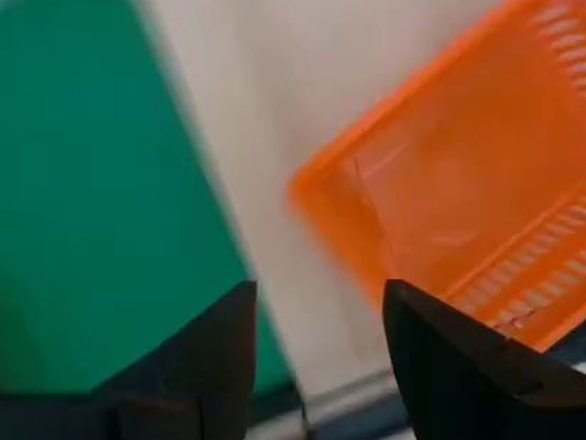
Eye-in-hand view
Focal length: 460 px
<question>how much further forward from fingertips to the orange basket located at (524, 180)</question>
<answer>10.7 centimeters.</answer>
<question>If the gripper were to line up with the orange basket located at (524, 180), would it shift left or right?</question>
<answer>Right.</answer>
